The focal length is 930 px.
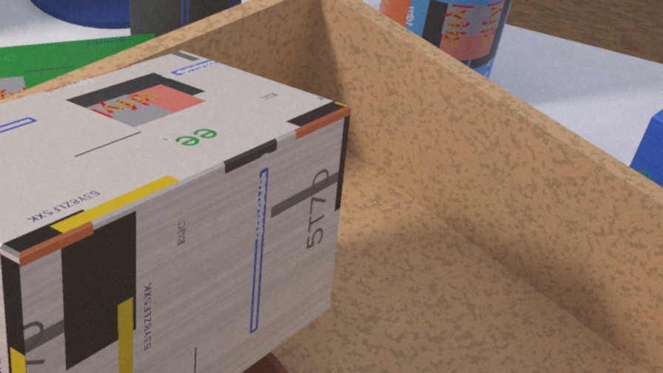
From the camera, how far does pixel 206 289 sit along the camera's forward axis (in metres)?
0.254

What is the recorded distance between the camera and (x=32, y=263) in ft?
0.645

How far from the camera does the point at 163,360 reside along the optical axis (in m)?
0.248

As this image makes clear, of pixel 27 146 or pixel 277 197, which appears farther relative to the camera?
pixel 277 197

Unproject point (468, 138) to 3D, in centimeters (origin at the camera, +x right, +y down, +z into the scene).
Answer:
(5.5, -2.0, 37.6)

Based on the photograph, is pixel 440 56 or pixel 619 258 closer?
pixel 619 258

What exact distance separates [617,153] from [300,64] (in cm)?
16.7

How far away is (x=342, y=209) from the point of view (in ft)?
1.333

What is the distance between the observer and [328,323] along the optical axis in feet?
1.177

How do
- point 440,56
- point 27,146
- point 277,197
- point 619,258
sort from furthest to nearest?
point 440,56, point 619,258, point 277,197, point 27,146

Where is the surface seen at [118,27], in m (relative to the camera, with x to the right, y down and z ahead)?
(-0.112, -0.084, 0.490)

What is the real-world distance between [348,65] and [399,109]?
1.24 inches

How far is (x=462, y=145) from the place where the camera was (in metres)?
0.380

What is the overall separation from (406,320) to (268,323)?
0.091 metres

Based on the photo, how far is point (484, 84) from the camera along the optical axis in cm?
36.3

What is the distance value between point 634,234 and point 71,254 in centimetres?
21.3

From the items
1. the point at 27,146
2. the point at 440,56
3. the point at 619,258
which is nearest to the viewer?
the point at 27,146

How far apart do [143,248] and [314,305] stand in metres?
0.097

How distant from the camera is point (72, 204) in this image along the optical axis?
214 mm

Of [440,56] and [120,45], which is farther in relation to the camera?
[120,45]

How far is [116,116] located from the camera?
0.863 ft

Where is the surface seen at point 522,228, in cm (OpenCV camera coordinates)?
(7.7, 1.7, 37.6)

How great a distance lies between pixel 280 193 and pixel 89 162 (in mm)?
59
